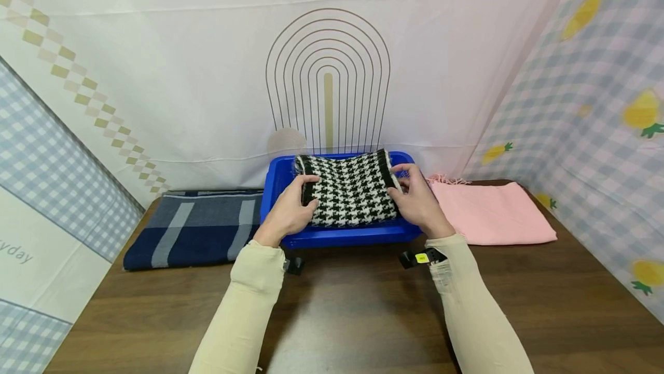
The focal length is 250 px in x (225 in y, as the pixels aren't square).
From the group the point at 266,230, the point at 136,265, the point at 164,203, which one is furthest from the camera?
the point at 164,203

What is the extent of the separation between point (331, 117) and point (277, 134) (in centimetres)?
12.8

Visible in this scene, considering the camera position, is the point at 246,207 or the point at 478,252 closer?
the point at 478,252

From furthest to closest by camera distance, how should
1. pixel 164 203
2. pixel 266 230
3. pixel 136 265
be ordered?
pixel 164 203 > pixel 136 265 > pixel 266 230

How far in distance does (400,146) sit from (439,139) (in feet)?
0.29

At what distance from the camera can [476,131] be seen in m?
0.58

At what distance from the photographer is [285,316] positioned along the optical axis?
43.4cm

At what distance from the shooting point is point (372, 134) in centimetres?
59.1

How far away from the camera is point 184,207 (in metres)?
0.59

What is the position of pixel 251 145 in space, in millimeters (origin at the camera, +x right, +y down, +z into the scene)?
(-179, -105, 562)

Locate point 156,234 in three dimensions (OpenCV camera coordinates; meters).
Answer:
(-0.374, 0.112, 0.533)

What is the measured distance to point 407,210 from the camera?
0.40 metres

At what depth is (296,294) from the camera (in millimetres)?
462

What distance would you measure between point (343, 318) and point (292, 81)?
489mm

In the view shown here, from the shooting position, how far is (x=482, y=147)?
61.1cm

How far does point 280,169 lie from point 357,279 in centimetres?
31.8

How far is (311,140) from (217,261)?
1.160 ft

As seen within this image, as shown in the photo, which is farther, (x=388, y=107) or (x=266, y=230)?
(x=388, y=107)

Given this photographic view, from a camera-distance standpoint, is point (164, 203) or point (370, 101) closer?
point (370, 101)

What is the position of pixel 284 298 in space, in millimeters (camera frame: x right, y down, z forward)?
(-84, 227, 457)

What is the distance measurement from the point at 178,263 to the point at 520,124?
815 mm

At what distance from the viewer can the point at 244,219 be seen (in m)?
0.57

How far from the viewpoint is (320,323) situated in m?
0.42
